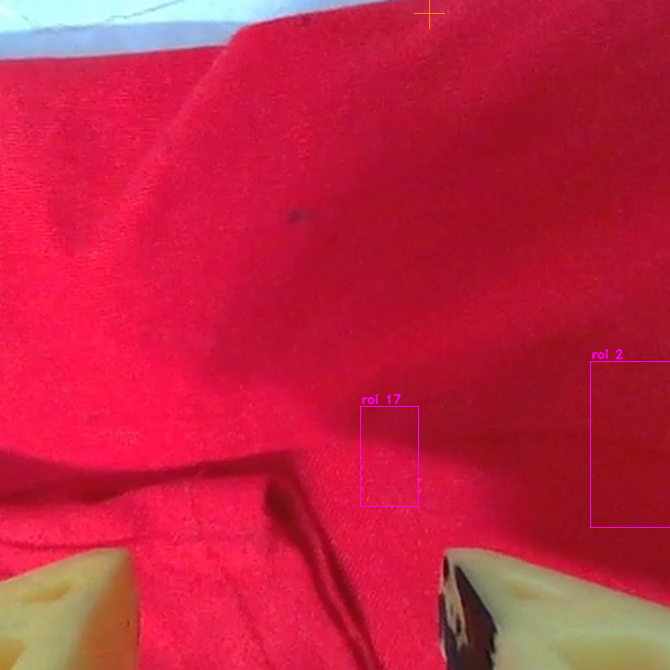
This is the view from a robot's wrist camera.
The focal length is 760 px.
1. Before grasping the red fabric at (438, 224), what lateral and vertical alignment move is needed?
The offset is 0.8 in to the right and 1.5 in up.
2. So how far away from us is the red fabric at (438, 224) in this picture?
I'd estimate 4.0 in.
